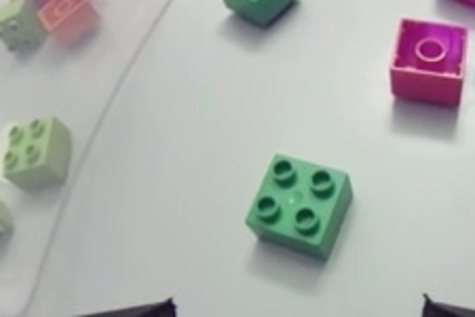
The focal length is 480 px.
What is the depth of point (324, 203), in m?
0.181
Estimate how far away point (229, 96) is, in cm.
23.5
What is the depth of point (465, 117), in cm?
20.3
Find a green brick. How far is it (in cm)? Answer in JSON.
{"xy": [305, 195], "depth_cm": 18.3}
